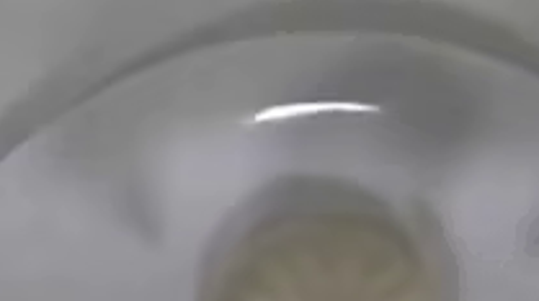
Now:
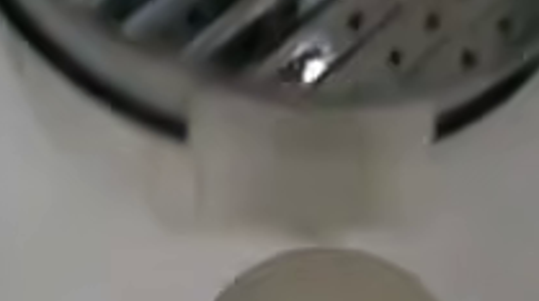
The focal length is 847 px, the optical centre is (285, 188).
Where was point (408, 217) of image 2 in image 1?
out of view
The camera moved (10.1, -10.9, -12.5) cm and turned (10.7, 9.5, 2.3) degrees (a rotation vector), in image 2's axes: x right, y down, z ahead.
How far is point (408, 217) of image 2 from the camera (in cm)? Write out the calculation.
In image 1: out of view, so can't triangulate
Depth ≈ 49.7 cm
